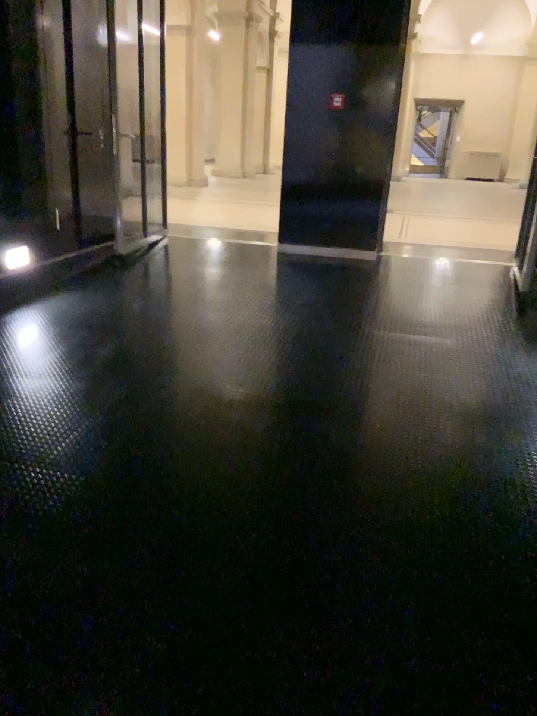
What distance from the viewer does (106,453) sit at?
8.61 feet

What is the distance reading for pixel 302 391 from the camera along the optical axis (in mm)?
3256

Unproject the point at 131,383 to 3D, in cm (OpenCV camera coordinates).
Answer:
(-74, 18, 326)

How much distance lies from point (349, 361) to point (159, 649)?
2.25 metres

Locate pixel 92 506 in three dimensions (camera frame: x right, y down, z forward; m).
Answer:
(-0.67, 0.60, 2.29)

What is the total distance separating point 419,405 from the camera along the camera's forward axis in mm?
3148

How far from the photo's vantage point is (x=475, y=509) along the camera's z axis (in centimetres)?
235

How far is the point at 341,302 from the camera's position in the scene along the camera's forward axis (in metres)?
4.70

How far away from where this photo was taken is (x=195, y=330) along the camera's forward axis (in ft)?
13.3

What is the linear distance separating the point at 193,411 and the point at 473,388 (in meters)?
1.59

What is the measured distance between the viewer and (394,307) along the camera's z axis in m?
4.67

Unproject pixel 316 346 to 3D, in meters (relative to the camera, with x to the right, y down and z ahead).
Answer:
(0.31, -0.02, 3.84)

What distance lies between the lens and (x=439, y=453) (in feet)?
8.97

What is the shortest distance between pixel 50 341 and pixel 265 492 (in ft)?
6.87

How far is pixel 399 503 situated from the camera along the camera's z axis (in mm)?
2367
